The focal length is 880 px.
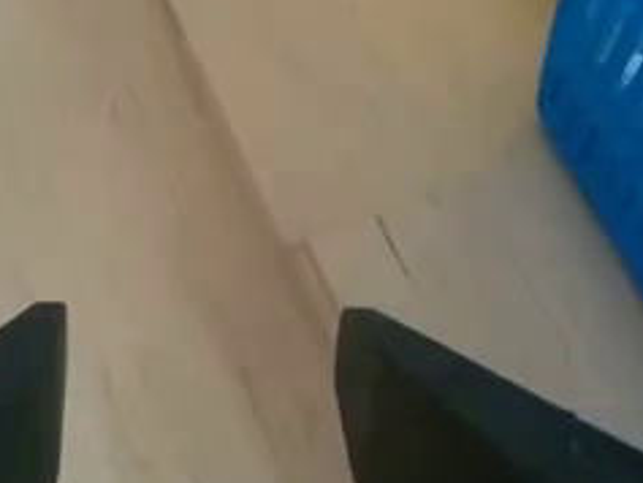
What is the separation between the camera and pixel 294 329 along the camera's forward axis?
0.561 feet

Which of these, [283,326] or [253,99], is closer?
[283,326]

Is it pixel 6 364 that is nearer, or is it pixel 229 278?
pixel 6 364

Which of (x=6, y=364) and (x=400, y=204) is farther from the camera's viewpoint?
(x=400, y=204)

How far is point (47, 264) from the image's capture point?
0.548 feet

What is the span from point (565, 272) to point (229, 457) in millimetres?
78

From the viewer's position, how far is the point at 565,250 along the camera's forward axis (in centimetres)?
19.2

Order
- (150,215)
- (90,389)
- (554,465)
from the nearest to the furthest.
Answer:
(554,465) → (90,389) → (150,215)

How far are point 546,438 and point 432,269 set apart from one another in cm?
10.7

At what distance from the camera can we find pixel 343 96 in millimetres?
202

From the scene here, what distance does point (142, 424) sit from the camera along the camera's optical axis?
0.156 metres

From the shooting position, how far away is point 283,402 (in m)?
0.163

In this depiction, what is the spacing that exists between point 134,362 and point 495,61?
0.112 metres

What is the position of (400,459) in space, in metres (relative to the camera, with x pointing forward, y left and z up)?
(0.091, -0.007, -0.021)

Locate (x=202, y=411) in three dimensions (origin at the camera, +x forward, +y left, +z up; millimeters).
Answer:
(159, 22, -30)

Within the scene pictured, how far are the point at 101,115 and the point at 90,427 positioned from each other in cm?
7.0

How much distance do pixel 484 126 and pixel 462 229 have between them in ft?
0.093

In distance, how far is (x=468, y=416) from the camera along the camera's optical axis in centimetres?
8.0

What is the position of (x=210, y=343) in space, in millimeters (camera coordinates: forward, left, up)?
(166, 21, -19)

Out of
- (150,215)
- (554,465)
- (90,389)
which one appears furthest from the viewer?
(150,215)

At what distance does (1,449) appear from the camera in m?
0.070

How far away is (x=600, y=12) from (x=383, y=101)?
50 mm

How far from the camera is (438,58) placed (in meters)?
0.213
